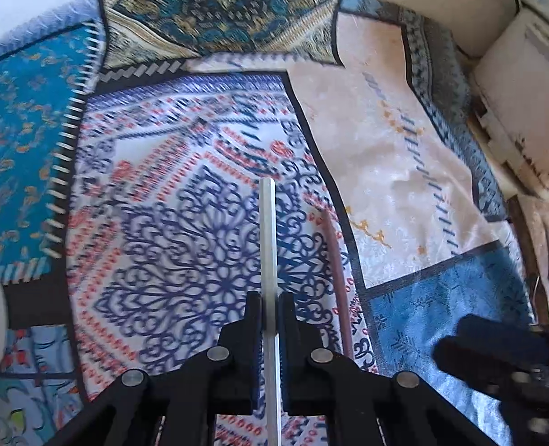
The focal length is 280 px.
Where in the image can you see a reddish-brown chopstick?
(336, 274)

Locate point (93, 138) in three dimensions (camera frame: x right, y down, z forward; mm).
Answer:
(-128, -61, 160)

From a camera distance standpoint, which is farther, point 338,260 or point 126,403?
point 338,260

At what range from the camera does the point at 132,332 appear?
0.124 metres

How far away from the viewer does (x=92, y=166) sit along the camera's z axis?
0.153 meters

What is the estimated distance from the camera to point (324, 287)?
15.6cm

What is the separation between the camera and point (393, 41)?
0.263 metres

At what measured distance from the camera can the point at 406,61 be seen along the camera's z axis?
26.8 cm

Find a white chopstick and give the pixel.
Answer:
(269, 247)

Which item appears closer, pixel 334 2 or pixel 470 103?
pixel 334 2

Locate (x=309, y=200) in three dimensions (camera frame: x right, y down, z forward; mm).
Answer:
(22, -15, 175)

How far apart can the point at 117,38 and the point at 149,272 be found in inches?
9.39

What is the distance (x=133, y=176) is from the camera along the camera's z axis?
6.14 inches

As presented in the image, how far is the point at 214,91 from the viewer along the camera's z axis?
0.199 metres

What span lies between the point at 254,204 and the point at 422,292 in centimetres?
13.1

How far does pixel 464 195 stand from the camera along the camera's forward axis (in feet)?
0.710

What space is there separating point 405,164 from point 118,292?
0.755ft
